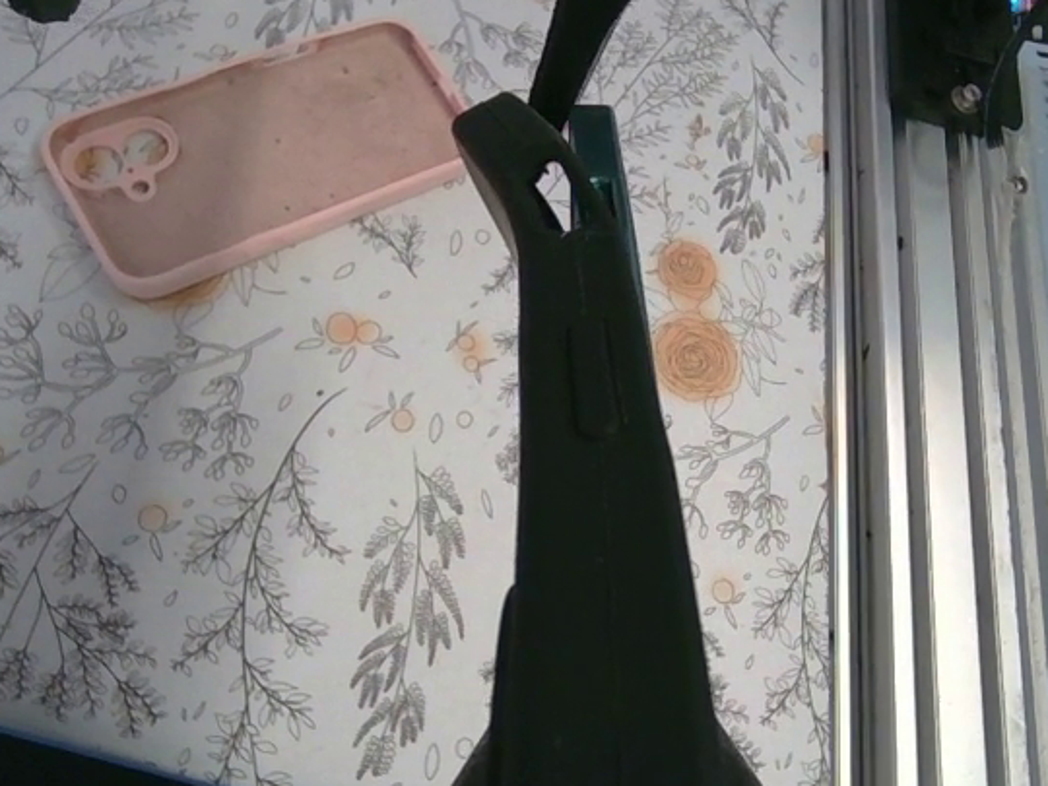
<question>As a diptych made by cutting this image in two, which panel shows the pink case @ (x=235, y=160), right or left?</question>
<answer>Left.</answer>
<question>Is the strip of image to the left of the pink case @ (x=235, y=160) wider than the strip to its right?</question>
<answer>No.</answer>
